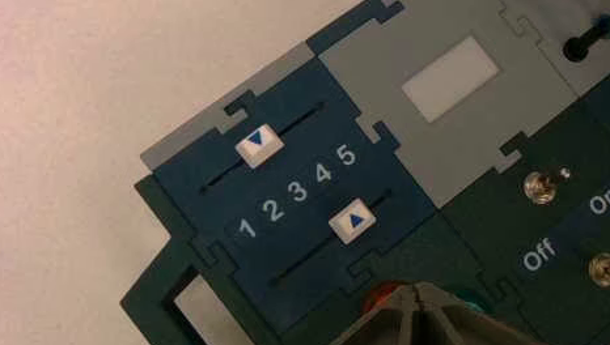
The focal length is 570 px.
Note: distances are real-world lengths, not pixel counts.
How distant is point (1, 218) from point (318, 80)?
216mm

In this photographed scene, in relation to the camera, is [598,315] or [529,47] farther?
[529,47]

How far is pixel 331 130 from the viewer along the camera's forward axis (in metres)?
0.286

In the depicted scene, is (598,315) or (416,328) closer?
(416,328)

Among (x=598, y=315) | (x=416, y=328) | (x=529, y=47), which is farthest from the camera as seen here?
(x=529, y=47)

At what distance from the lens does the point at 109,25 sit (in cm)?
38.9

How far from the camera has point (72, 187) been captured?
36.9 cm

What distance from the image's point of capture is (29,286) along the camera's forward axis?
0.358 m

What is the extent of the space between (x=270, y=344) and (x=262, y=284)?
28mm

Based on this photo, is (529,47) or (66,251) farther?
(66,251)

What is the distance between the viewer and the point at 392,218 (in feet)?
0.911

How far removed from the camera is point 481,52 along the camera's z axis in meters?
0.295

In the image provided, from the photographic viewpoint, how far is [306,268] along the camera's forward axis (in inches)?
10.74

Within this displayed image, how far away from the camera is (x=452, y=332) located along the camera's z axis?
100 mm

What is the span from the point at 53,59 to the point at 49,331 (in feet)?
0.555

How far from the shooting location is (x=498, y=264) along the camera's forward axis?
0.273 meters

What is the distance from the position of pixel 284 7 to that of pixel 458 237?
20.5cm

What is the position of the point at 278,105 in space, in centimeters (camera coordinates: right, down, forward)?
(-1.2, -3.3, 28.9)

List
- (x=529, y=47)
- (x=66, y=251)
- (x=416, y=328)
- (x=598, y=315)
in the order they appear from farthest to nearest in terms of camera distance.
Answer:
1. (x=66, y=251)
2. (x=529, y=47)
3. (x=598, y=315)
4. (x=416, y=328)

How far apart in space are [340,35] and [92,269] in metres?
0.206

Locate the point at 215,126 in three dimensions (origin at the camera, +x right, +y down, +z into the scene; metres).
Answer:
(-0.042, -0.022, 0.287)

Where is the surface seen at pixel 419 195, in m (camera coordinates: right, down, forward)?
(0.058, 0.012, 0.280)

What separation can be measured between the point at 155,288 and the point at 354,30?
16.1cm
